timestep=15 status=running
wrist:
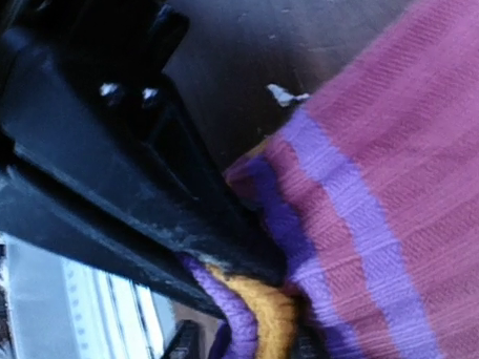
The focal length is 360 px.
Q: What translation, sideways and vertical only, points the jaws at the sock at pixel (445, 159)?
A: 1.6 inches to the right, 2.3 inches up.
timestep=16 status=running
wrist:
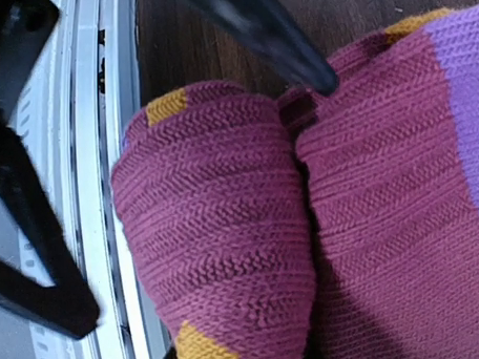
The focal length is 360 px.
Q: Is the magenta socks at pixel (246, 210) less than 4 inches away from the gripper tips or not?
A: Yes.
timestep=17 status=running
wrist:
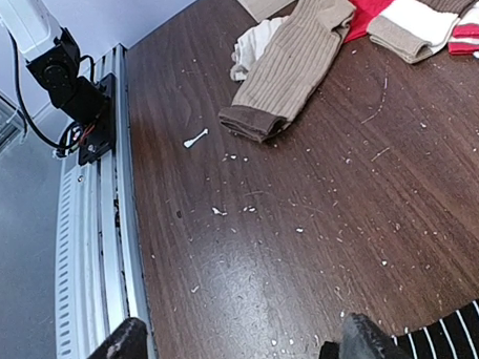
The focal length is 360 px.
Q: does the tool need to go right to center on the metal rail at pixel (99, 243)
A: No.
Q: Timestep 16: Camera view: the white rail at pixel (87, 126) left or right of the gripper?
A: Left.
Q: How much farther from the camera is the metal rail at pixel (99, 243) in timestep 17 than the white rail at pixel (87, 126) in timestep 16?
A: 7.9 inches.
